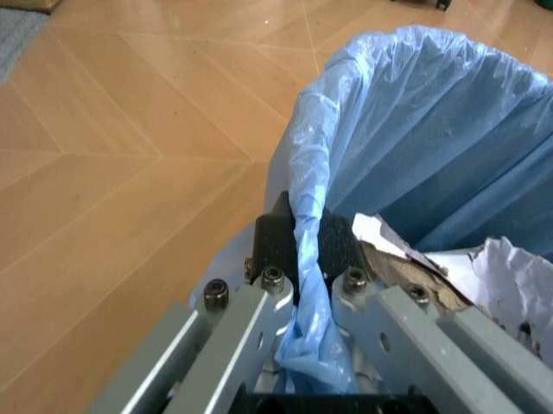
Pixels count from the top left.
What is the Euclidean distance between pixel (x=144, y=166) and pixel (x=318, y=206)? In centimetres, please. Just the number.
56.3
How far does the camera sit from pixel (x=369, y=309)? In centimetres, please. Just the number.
8.2
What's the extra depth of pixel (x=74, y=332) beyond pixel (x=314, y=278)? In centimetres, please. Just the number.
32.4
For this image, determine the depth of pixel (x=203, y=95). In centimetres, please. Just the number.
72.3
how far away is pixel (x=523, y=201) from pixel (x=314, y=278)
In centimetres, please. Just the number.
19.3
